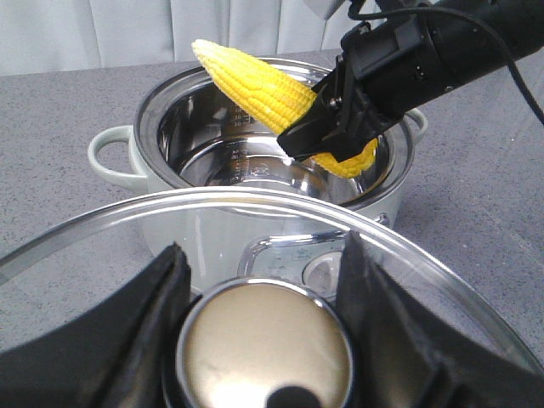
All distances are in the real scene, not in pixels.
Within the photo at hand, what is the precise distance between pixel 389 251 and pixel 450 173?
0.412 m

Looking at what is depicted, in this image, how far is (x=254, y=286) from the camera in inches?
4.05

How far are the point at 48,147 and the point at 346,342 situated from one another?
0.520 m

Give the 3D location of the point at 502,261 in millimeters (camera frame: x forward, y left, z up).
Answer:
(442, -241, -80)

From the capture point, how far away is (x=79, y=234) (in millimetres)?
179

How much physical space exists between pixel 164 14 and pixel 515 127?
1.880 ft

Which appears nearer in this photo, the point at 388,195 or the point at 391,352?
the point at 391,352

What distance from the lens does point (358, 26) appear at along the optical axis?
0.970ft

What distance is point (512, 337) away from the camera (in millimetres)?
156

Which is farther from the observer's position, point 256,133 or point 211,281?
point 256,133

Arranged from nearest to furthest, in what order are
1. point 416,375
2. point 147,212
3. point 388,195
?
point 416,375 < point 147,212 < point 388,195

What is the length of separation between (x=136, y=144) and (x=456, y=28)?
232 mm

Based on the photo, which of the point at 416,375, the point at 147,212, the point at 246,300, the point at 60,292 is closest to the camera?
the point at 416,375

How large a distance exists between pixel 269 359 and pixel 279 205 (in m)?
0.125

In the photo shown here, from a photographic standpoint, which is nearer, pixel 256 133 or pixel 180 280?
pixel 180 280

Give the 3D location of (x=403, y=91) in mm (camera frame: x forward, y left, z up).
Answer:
(279, -87, 62)

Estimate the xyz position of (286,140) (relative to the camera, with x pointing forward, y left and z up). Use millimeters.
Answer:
(333, -11, 36)

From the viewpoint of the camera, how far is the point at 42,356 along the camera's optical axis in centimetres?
6.5

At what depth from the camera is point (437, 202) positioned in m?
0.502

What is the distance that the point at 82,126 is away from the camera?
21.89 inches

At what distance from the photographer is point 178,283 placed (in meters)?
0.104

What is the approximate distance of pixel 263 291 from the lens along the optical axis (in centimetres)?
10.2

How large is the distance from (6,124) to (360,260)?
0.577 metres
